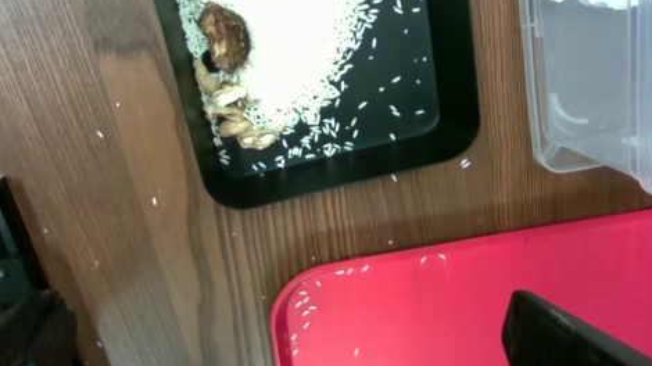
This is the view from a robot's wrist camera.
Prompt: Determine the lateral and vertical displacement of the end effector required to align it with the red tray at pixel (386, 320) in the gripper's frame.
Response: Move the gripper 8.2 cm right and 22.1 cm down.

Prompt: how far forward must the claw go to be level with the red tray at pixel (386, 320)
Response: About 20.9 cm, forward only.

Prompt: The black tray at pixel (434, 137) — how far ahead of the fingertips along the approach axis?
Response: About 24.0 cm along the axis.

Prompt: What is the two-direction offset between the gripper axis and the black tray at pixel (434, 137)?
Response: You'd move 10.9 cm right and 6.5 cm down.

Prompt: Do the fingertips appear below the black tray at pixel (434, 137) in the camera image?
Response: Yes.

